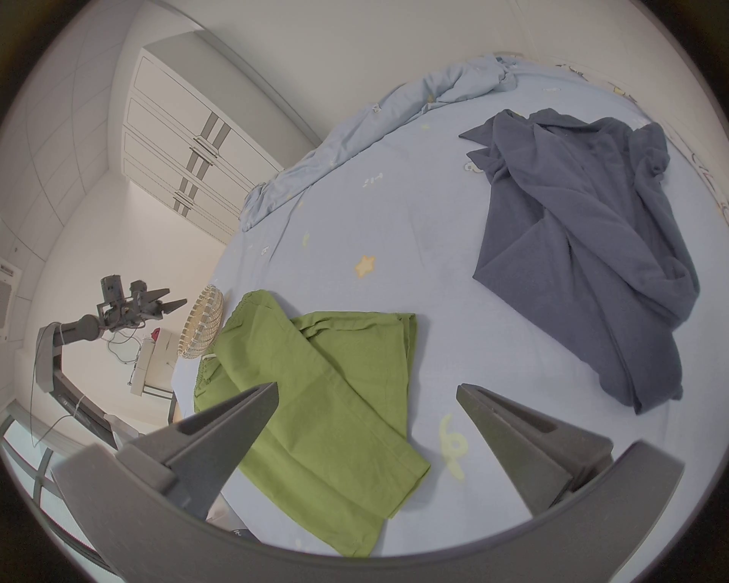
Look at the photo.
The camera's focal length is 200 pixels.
depth to the surface at column 506, row 208: 183 mm.
camera proximity the surface at column 518, row 178 vs the surface at column 261, row 139: The surface at column 518, row 178.
the surface at column 503, row 158 z-depth: 194 mm.
viewer distance to the surface at column 290, row 377: 223 mm.
Euclidean the surface at column 518, row 178–the surface at column 506, row 208: 46 mm.
distance from camera to the surface at column 398, row 363: 174 mm.
the surface at column 362, row 400 camera range: 180 mm.
